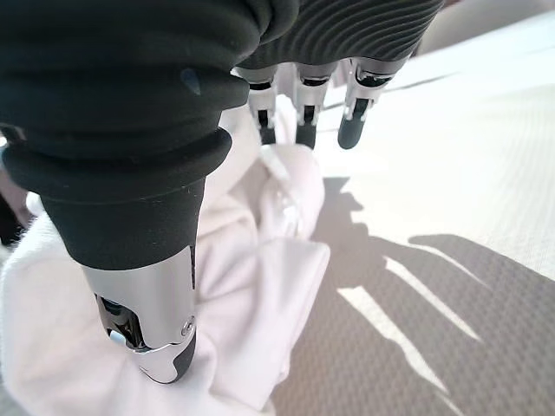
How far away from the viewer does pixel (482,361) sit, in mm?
Estimated at 104 millimeters.
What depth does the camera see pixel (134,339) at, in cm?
Maybe 7.2 centimeters.
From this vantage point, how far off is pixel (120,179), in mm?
I'd estimate 48 millimeters.
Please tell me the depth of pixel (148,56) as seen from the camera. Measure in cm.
The depth is 4.1 centimeters.
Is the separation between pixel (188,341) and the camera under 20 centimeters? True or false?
True
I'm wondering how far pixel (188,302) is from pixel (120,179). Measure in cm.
It comes to 4.2 centimeters.
